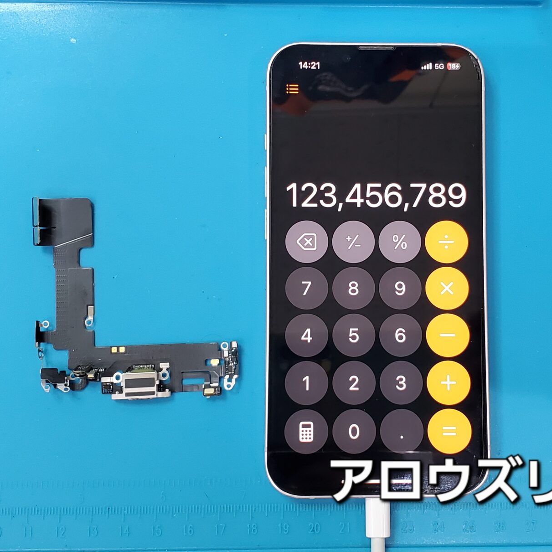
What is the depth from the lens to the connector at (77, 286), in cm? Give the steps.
Edges: (34, 341), (236, 341)
Actual size parallel to the image plane ≈ 6.5 cm
Size in the image = 236 − 34 = 202 px
Focal length ≈ 780 px
Depth = focal length × actual size ÷ size in the image = 780 × 6.5 ÷ 202 = 25.1 cm
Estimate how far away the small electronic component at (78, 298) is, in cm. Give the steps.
Edges: (35, 342), (237, 343)
Actual size parallel to the image plane ≈ 6.5 cm
Size in the image = √((237 − 35)² + (343 − 342)²) = 202 px
Depth = focal length × actual size ÷ size in the image = 780 × 6.5 ÷ 202 = 25.1 cm
